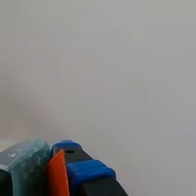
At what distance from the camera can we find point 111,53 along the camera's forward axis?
700 mm

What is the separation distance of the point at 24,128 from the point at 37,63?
0.492ft

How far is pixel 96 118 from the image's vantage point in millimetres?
736

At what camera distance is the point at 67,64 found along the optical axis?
0.763 m

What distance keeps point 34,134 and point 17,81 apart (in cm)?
12.3

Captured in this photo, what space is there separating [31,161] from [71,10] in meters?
0.658

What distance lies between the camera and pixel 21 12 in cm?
82.4

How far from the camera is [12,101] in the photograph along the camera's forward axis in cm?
87.4

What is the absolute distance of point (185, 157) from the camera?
633mm

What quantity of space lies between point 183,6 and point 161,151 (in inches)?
9.38

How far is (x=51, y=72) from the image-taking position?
2.600 ft

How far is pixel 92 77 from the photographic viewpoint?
73.1 cm

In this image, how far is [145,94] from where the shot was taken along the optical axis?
66.7 centimetres

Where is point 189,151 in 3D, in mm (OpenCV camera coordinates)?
(151, 89, 628)

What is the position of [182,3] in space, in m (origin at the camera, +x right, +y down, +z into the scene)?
(0.130, -0.144, 0.614)

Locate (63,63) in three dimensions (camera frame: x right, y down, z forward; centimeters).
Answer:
(-7.0, -6.8, 77.2)
